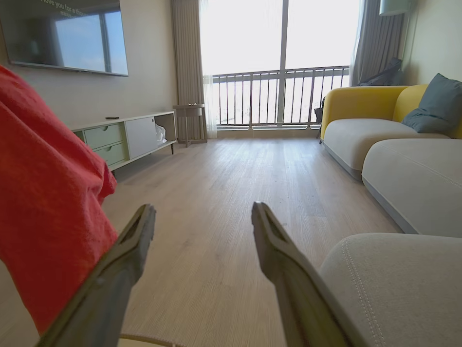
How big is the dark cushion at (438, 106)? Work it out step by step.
Actual span: about 34.6 cm
Endpoints: (424, 132), (454, 80)
Apparent span = sqrt((454 - 424)^2 + (132 - 80)^2) = 60 px
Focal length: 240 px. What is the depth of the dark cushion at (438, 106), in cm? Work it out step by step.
Distance from the camera = focal length * actual span / apparent span = 240 * 34.6 / 60 = 138.4 cm
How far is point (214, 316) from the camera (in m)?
0.71
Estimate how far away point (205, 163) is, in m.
2.36
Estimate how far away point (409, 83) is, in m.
2.48
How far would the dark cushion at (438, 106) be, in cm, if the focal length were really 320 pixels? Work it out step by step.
Distance from the camera = focal length * actual span / apparent span = 320 * 34.6 / 60 = 184.5 cm
